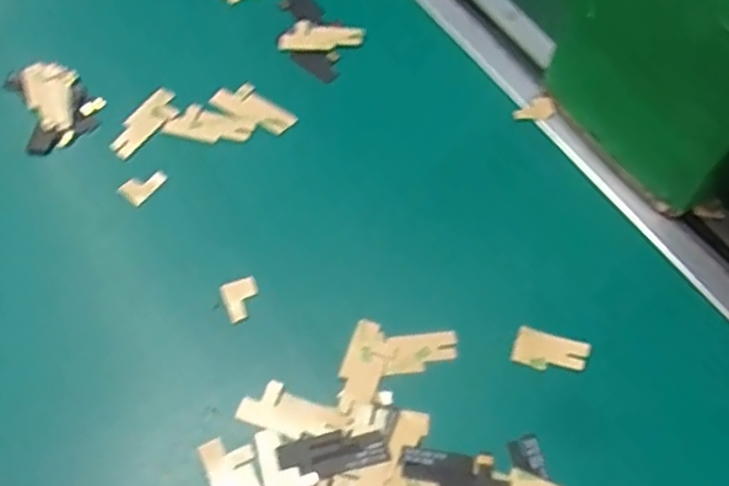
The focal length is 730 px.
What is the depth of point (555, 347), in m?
0.287
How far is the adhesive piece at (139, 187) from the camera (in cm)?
32.5
